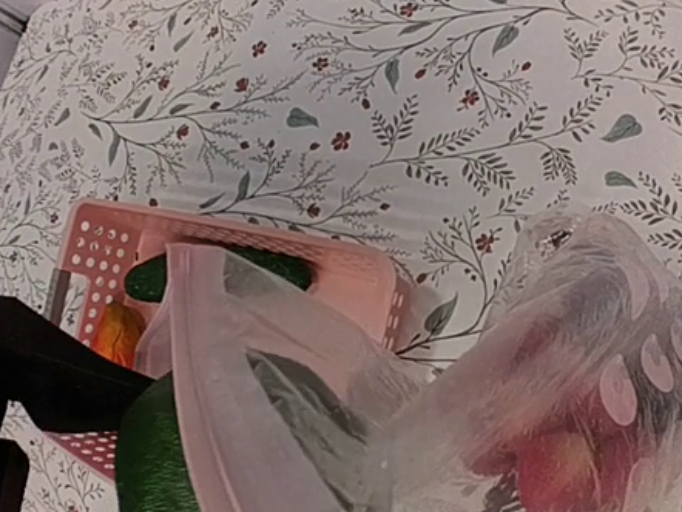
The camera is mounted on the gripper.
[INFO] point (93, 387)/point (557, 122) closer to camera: point (93, 387)
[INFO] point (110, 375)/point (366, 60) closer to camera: point (110, 375)
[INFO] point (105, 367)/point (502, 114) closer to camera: point (105, 367)
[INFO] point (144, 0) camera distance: 57 cm
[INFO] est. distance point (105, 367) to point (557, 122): 33 cm
